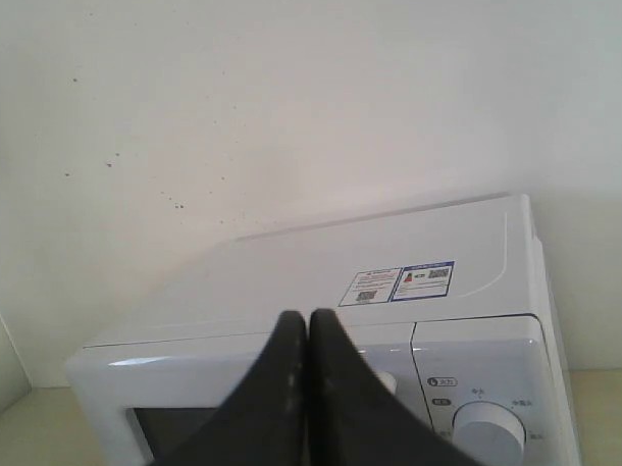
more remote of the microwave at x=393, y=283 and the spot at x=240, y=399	The microwave at x=393, y=283.
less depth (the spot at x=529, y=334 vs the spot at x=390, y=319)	The spot at x=529, y=334.
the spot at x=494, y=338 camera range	32.9 cm.
